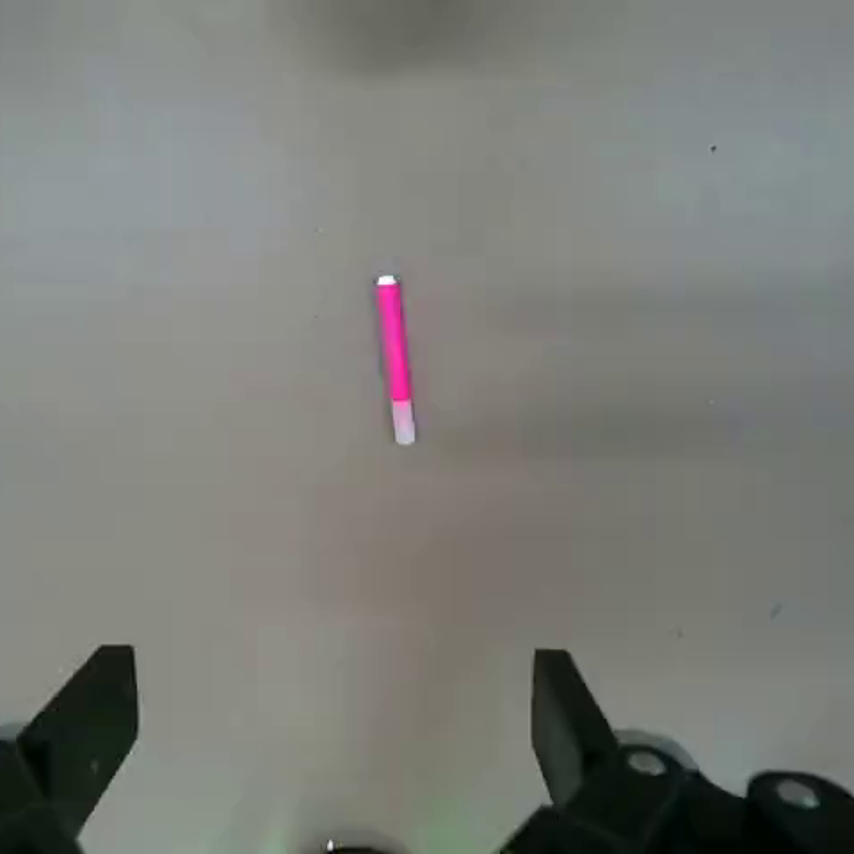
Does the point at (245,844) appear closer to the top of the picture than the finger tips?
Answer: Nope.
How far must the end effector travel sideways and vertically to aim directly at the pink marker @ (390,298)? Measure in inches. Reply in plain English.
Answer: 0.5 inches right and 4.3 inches up should do it.
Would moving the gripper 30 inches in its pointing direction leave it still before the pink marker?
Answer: nope
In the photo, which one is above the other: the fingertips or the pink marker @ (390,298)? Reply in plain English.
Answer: In the photo, the pink marker @ (390,298) is above the fingertips.
